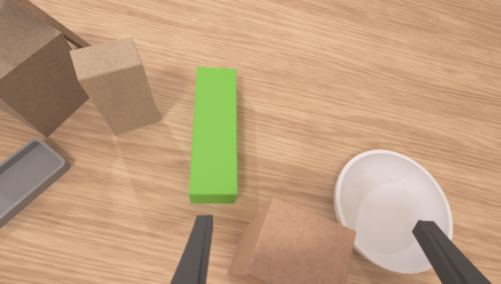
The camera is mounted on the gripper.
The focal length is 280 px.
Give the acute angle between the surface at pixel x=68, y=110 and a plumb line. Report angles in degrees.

0

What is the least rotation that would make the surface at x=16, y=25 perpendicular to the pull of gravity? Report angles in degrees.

0

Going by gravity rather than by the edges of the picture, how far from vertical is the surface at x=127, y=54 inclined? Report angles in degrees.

90

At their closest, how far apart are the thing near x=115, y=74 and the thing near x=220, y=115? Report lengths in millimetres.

34

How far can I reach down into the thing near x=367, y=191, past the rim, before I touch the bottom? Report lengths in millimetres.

22

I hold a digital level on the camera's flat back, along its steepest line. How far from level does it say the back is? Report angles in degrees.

26

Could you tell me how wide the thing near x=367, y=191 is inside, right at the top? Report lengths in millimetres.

98

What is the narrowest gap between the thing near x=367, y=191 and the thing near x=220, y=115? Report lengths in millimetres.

83

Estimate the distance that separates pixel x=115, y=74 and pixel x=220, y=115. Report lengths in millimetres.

89

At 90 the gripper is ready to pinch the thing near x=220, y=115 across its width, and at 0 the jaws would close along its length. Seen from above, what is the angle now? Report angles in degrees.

87

